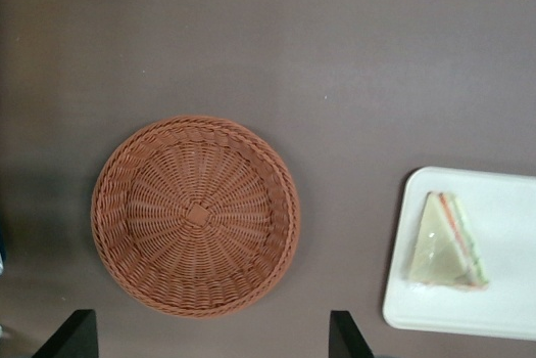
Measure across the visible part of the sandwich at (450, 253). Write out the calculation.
Physical size: about 13.3 cm
Edges: (446, 284), (458, 199)
Size in pixels = sqrt((458 - 446)^2 + (284 - 199)^2) = 86 px
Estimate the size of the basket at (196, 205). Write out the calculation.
Physical size: about 29.3 cm
Edges: (92, 217), (299, 217)
Size in pixels = 299 - 92 = 207 px
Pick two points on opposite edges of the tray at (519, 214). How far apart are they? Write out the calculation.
Physical size: about 27.1 cm
Edges: (475, 335), (489, 173)
Size in pixels = sqrt((489 - 475)^2 + (335 - 173)^2) = 163 px
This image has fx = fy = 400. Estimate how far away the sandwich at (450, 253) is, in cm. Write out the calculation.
Distance from the camera = focal length * physical size / size in pixels = 400 * 13.3 / 86 = 61.9 cm
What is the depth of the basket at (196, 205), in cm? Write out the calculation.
Distance from the camera = focal length * physical size / size in pixels = 400 * 29.3 / 207 = 56.6 cm
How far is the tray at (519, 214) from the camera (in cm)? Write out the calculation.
Distance from the camera = focal length * physical size / size in pixels = 400 * 27.1 / 163 = 66.5 cm
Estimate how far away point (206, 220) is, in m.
0.601
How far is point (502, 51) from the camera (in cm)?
57.6
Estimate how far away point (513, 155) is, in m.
0.603
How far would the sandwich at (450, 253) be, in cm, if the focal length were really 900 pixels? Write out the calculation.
Distance from the camera = focal length * physical size / size in pixels = 900 * 13.3 / 86 = 139.2 cm
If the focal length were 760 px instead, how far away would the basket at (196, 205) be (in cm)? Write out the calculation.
Distance from the camera = focal length * physical size / size in pixels = 760 * 29.3 / 207 = 107.6 cm
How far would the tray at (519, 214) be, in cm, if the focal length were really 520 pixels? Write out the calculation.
Distance from the camera = focal length * physical size / size in pixels = 520 * 27.1 / 163 = 86.5 cm
